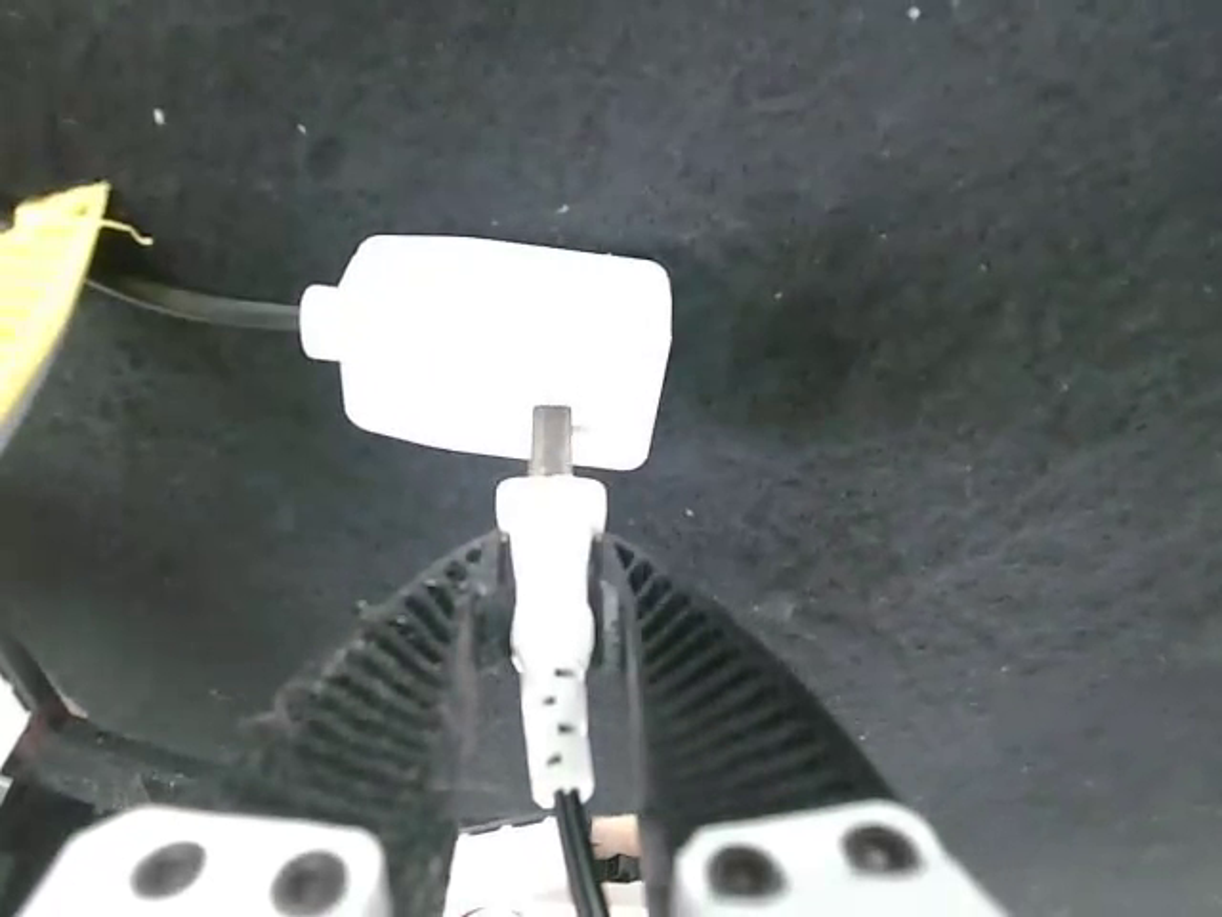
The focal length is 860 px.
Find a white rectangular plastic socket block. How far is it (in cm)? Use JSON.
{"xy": [451, 335], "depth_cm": 13.3}
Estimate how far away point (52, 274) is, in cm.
12.1
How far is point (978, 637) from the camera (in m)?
0.188
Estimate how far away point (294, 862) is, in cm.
7.4
